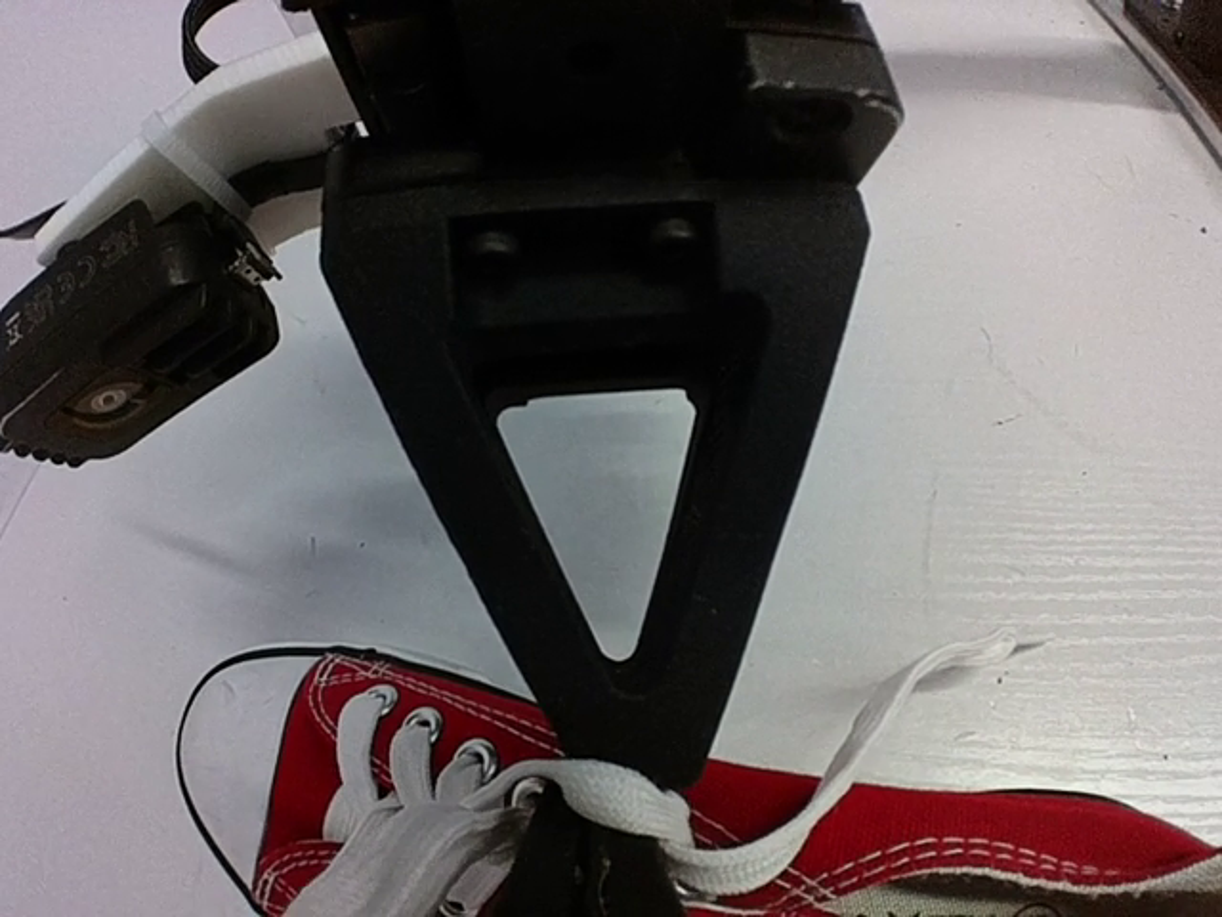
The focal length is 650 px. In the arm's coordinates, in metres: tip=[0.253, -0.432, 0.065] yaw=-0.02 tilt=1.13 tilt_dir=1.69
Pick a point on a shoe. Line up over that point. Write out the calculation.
Shoe: pixel (388, 784)
Going straight down, the gripper lands at: (596, 775)
Offset right in the image ~ -0.049 m
Offset up in the image ~ 0.000 m
Image right, in the arm's axes = (cos(yaw), sin(yaw)) = (cos(-0.02), sin(-0.02)) = (1.000, -0.020)
Image up, in the arm's axes = (-sin(yaw), cos(yaw)) = (0.020, 1.000)
Move = offset right * image right + offset up * image up = -0.049 * (1.000, -0.020) + 0.000 * (0.020, 1.000) = (-0.049, 0.001) m
Target = tip + move = (0.253, -0.432) + (-0.049, 0.001) = (0.204, -0.431) m
Distance to move = sqrt((-0.049)**2 + 0.001**2) = 0.049 m
Lined up already (within 0.02 m)? 0.049 >= 0.02, so no
